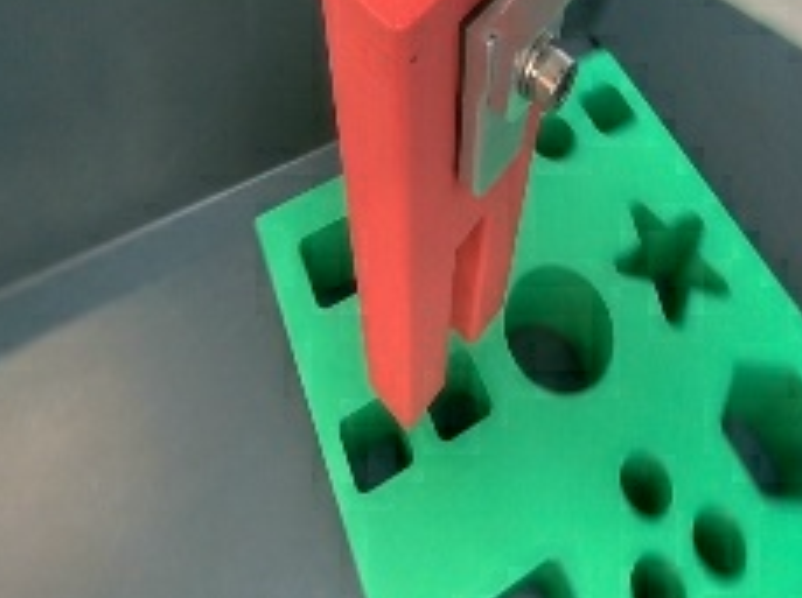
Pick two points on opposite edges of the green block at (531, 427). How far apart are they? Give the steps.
Real span ≈ 23.1 cm
Opposite edges: (345, 518), (789, 302)
Span in pixels = √((789 − 345)² + (518 − 302)²) = 494 px
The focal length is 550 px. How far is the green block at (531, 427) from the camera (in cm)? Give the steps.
Depth = focal length × real span / span in pixels = 550 × 23.1 / 494 = 25.7 cm
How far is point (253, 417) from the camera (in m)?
0.297
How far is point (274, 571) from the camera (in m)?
0.264
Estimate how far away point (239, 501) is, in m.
0.278
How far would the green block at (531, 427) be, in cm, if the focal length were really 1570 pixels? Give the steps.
Depth = focal length × real span / span in pixels = 1570 × 23.1 / 494 = 73.4 cm
